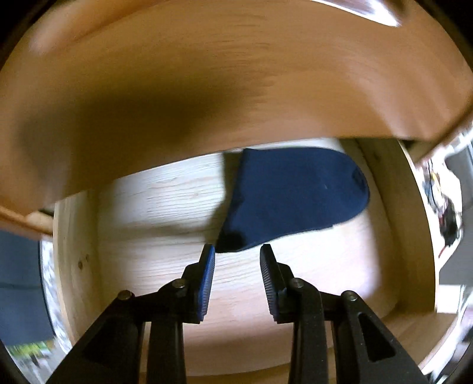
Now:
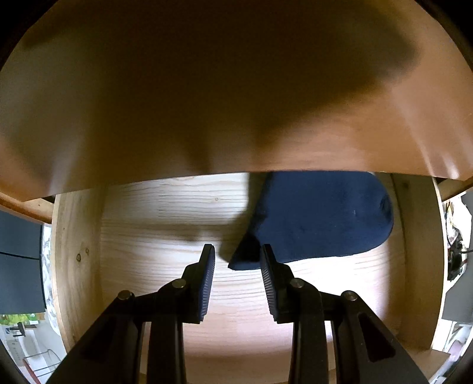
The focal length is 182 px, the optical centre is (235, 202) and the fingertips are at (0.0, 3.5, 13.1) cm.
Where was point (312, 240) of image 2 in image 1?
[289, 218]
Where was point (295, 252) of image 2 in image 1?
[274, 230]
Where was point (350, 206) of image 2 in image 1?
[322, 180]
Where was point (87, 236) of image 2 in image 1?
[86, 244]
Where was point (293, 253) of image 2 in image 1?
[272, 232]
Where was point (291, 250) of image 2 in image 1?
[271, 230]
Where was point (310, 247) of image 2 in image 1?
[288, 224]
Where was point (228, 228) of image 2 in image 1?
[210, 218]
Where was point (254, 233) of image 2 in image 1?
[234, 218]
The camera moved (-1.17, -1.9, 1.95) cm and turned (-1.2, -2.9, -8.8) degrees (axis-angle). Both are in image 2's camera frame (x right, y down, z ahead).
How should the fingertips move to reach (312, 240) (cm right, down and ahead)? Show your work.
Match in image 1: (289, 218)
Lens distortion: too large to triangulate
Depth ≈ 14.9 cm
Right of the camera ≈ 6.8 cm
Down from the camera ≈ 3.4 cm
From the fingertips = (right, down, depth) - fingertips = (6.8, 3.4, 14.9) - (0.0, 3.5, 13.1) = (6.8, -0.1, 1.8) cm
Is that point where the fingertips would close? no
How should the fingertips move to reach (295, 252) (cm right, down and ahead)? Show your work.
Match in image 1: (274, 230)
Lens distortion: too large to triangulate
Depth ≈ 14.8 cm
Right of the camera ≈ 5.2 cm
Down from the camera ≈ 4.3 cm
From the fingertips = (right, down, depth) - fingertips = (5.2, 4.3, 14.8) - (0.0, 3.5, 13.1) = (5.2, 0.8, 1.7) cm
Is that point where the fingertips would close? no
